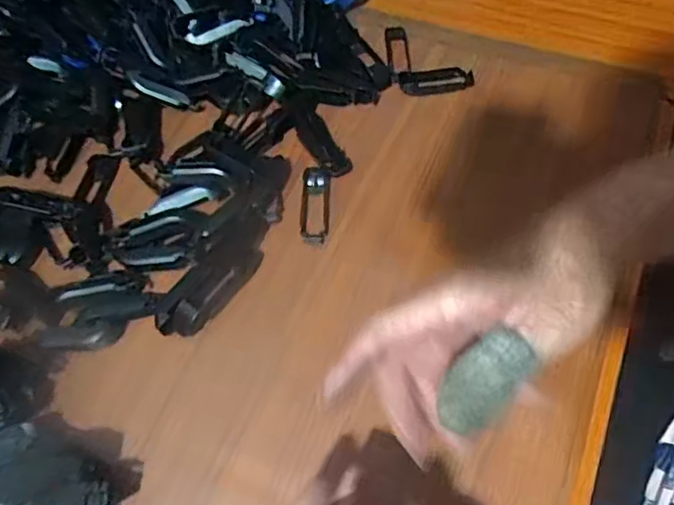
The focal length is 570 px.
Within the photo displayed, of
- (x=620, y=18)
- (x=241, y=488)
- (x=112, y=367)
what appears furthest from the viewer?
(x=620, y=18)

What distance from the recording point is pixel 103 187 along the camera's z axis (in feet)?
1.37

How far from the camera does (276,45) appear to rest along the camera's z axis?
0.44m

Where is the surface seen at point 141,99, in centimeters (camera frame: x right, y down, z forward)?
(-14.9, -11.6, 43.5)

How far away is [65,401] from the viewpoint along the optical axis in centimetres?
34.0

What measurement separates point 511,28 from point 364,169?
0.625 feet

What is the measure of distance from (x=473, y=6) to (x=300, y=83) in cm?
18.0

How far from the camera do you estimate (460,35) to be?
0.47 meters

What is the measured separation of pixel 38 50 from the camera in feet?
1.45

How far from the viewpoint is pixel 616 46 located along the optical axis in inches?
17.95

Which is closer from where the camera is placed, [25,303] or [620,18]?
[25,303]

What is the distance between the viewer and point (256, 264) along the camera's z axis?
374 millimetres

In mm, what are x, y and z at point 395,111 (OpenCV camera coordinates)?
(44, -107, 431)

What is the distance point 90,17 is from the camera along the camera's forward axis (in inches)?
17.51

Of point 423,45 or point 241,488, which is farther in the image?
point 423,45

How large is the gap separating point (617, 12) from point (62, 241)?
472 mm

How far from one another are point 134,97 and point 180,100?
42 mm

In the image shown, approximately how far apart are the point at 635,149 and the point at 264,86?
27.5 centimetres

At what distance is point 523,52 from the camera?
45.6cm

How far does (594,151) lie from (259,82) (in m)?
0.25

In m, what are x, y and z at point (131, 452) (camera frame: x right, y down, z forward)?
(-0.116, 0.113, 0.324)

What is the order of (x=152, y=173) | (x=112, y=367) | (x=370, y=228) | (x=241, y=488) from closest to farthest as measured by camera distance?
(x=241, y=488)
(x=112, y=367)
(x=370, y=228)
(x=152, y=173)
